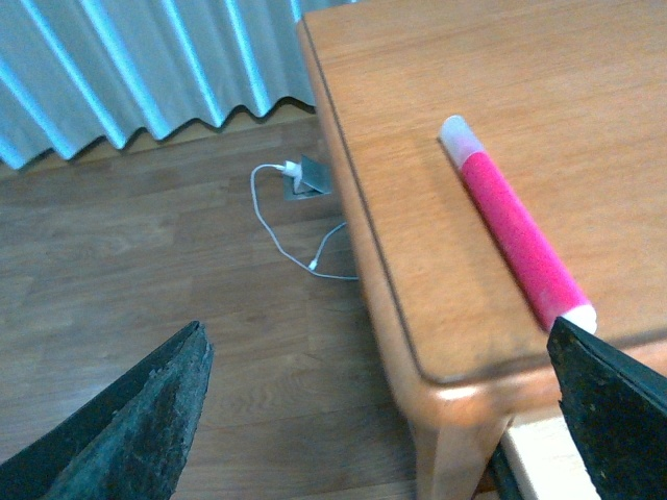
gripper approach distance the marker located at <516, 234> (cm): 7
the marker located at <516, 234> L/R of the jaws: right
